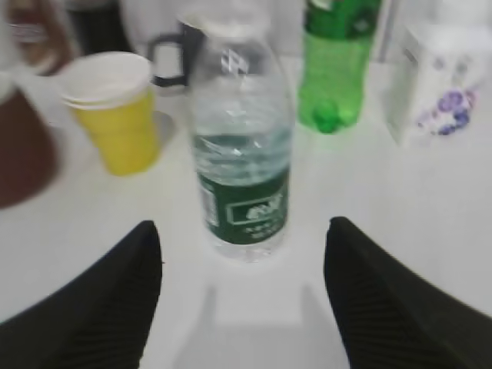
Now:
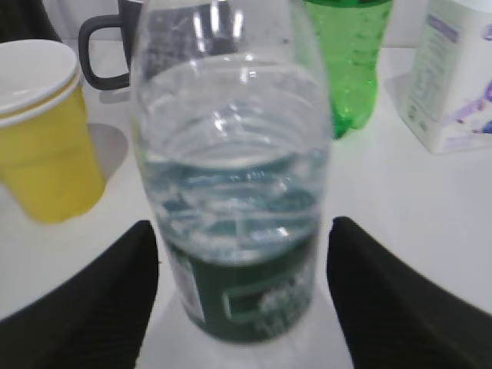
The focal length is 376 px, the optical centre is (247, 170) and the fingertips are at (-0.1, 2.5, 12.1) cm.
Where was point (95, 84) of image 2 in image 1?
[157, 82]
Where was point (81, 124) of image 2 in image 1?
[148, 110]
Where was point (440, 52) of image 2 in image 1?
[407, 74]
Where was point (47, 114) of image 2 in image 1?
[129, 103]
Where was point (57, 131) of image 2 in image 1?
[133, 114]
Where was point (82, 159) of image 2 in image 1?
[146, 134]
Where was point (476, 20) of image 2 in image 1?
[427, 54]
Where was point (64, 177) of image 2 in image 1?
[134, 145]
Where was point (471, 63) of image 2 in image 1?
[425, 83]
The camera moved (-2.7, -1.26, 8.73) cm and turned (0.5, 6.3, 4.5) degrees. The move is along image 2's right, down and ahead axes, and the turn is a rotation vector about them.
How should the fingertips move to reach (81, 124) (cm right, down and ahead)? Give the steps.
In image 1: (148, 110)
Lens distortion: small, but the parallax is too slight for a reliable depth
Depth ~ 18.7 cm
Right of the camera = (x - centre x) * depth / focal length = (81 - 247) * 18.7 / 376 = -8.3 cm
Down from the camera = (y - centre y) * depth / focal length = (124 - 170) * 18.7 / 376 = -2.3 cm
Offset = (right, down, depth) - fingertips = (-8.3, -2.3, 18.7) - (-0.1, 2.5, 12.1) = (-8.2, -4.8, 6.6) cm
If I closed now, would that point be between the fingertips? no
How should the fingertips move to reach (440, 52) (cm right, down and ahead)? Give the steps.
In image 1: (407, 74)
Lens distortion: small
Corrected for the turn = (407, 74) rotated by (-0.5, -6.3, -4.5) degrees = (352, 71)
Disparity in x = 352 - 440 = -88 px
Pixels from centre = 352 - 247 = 105 px
Depth = (focal length * move right - pixels from centre * move ahead) / disparity = (376 * (-2.7) - 105 * 8.73) / (-88) = (-1015.2 - 916.65) / (-88) = -1931.85 / (-88) = 22.0 cm
Right of the camera = (x - centre x) * depth / focal length = (440 - 247) * 22.0 / 376 = 11.3 cm
Down from the camera = (y - centre y) * depth / focal length = (52 - 170) * 22.0 / 376 = -6.9 cm
Offset = (right, down, depth) - fingertips = (11.3, -6.9, 22.0) - (-0.1, 2.5, 12.1) = (11.4, -9.4, 9.9) cm
If I closed now, would that point be between the fingertips? no
